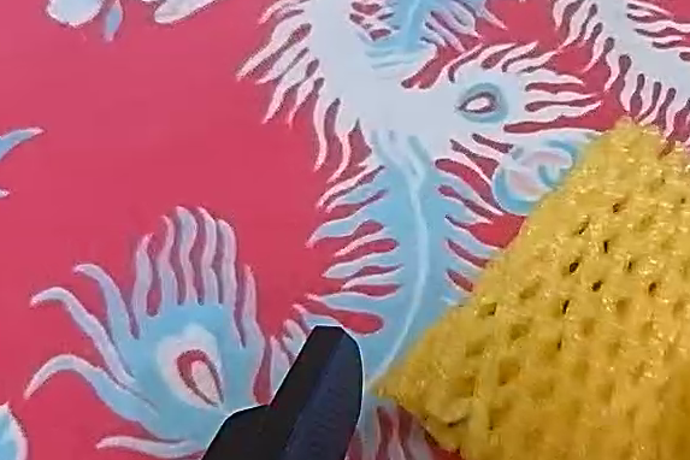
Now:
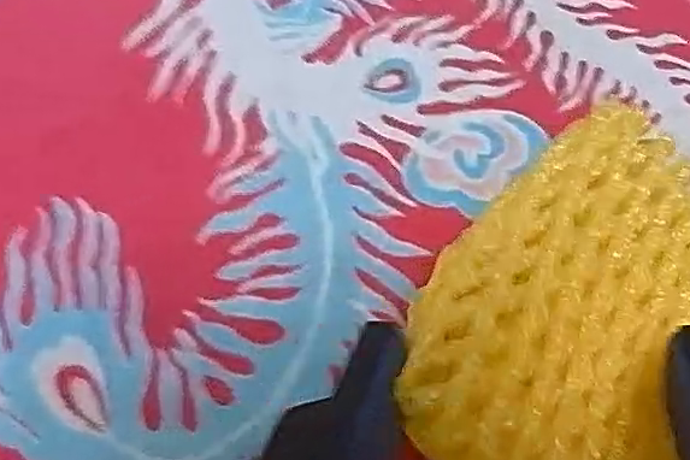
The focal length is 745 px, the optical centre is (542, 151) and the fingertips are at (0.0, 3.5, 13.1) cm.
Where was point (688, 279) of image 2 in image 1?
out of view
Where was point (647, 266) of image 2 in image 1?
[678, 271]
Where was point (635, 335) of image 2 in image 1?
[673, 340]
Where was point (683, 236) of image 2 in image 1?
out of view
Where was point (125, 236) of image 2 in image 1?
[242, 240]
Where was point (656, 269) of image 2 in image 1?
[688, 272]
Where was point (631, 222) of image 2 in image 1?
[658, 231]
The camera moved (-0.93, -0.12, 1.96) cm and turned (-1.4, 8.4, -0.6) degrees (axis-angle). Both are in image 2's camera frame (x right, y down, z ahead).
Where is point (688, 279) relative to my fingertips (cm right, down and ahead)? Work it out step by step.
Match in image 1: out of view, so can't triangulate
Depth by eye ≈ 12.6 cm
Right of the camera = (x - centre x) × depth / focal length = (688 - 542) × 12.6 / 745 = 2.5 cm
Down from the camera = (y - centre y) × depth / focal length = (279 - 151) × 12.6 / 745 = 2.2 cm
From the fingertips = (right, down, depth) - fingertips = (2.5, 2.2, 12.6) - (0.0, 3.5, 13.1) = (2.5, -1.3, -0.5) cm
Is that point where the fingertips would close? maybe
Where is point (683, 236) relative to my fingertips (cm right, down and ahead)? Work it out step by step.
Match in image 1: out of view, so can't triangulate
Depth by eye ≈ 12.9 cm
Right of the camera = (x - centre x) × depth / focal length = (683 - 542) × 12.9 / 745 = 2.4 cm
Down from the camera = (y - centre y) × depth / focal length = (236 - 151) × 12.9 / 745 = 1.5 cm
From the fingertips = (right, down, depth) - fingertips = (2.4, 1.5, 12.9) - (0.0, 3.5, 13.1) = (2.4, -2.0, -0.2) cm
Is that point where the fingertips would close? no
